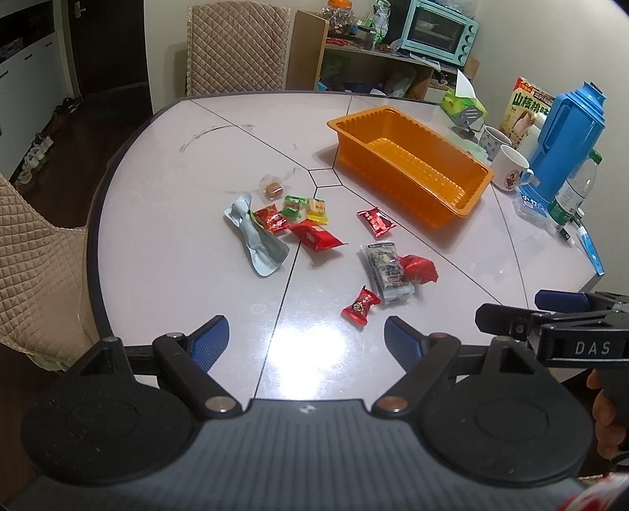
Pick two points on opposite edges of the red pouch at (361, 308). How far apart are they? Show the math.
Physical size ≈ 3.9 cm
Opposite edges: (352, 320), (373, 293)
Apparent size = √((373 − 352)² + (320 − 293)²) = 34 px
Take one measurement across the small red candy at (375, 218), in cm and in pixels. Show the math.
Physical size ≈ 4.2 cm
Opposite edges: (368, 210), (387, 231)
Apparent size = √((387 − 368)² + (231 − 210)²) = 28 px
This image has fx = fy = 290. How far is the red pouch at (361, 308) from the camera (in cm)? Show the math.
Depth = focal length × physical size / apparent size = 290 × 3.9 / 34 = 33.3 cm
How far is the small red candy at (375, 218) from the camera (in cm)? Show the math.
Depth = focal length × physical size / apparent size = 290 × 4.2 / 28 = 43.5 cm
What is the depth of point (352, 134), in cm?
51.5
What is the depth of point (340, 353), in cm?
30.1
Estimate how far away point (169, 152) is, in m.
0.471
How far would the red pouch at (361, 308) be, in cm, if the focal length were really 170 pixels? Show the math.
Depth = focal length × physical size / apparent size = 170 × 3.9 / 34 = 19.5 cm
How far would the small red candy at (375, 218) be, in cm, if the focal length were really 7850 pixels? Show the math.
Depth = focal length × physical size / apparent size = 7850 × 4.2 / 28 = 1177.5 cm
